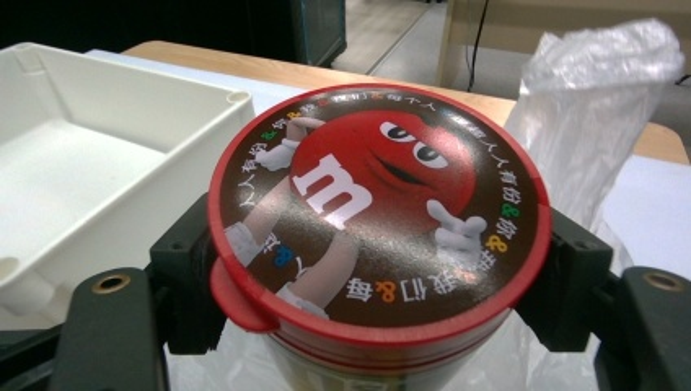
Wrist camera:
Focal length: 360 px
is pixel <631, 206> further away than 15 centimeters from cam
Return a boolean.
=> true
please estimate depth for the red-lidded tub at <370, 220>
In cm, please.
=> 7.2 centimeters
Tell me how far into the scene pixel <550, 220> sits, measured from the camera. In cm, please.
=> 7.3 centimeters
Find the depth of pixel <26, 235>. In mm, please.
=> 282 millimeters
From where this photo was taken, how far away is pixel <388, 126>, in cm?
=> 9.1 centimeters
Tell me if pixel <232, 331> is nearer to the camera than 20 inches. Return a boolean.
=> true
